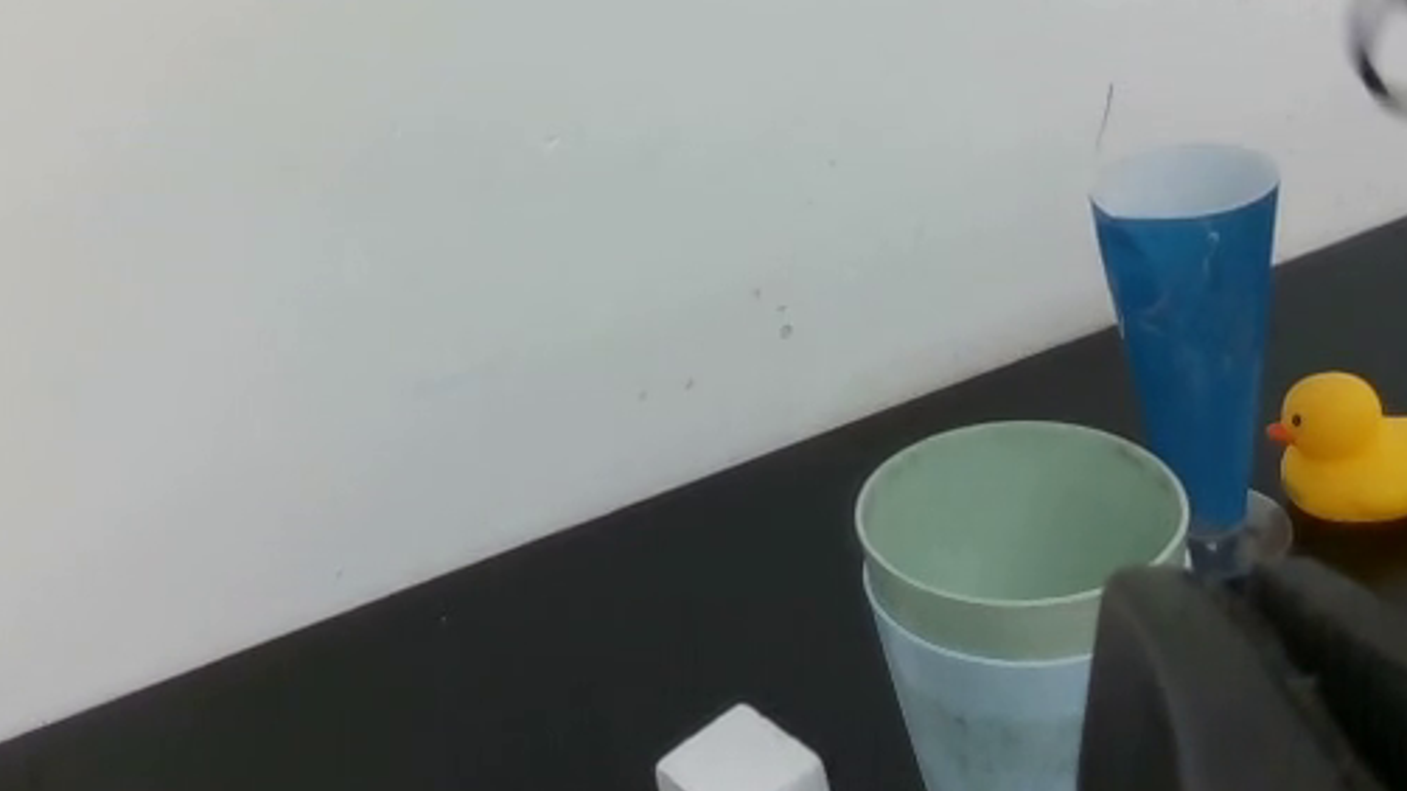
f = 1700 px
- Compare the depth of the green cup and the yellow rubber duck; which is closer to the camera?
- The green cup is closer to the camera.
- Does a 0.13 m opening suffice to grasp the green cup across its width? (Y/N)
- Y
